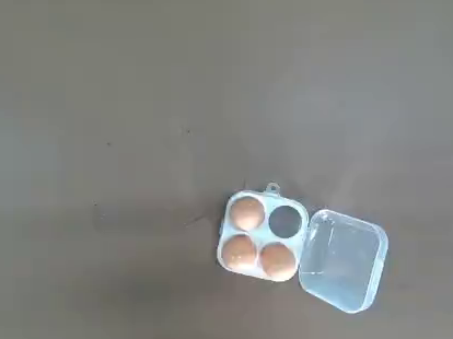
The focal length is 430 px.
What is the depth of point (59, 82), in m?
0.53
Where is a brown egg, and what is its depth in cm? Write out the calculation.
Pixel: (278, 261)
Edges: (278, 243), (278, 280)
Size in the image = 280 − 243 = 37 px
Actual size ≈ 4.3 cm
Depth = focal length × actual size / size in the image = 430 × 4.3 / 37 = 50.0 cm
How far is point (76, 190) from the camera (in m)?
0.55
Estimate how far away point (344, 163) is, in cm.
53.5
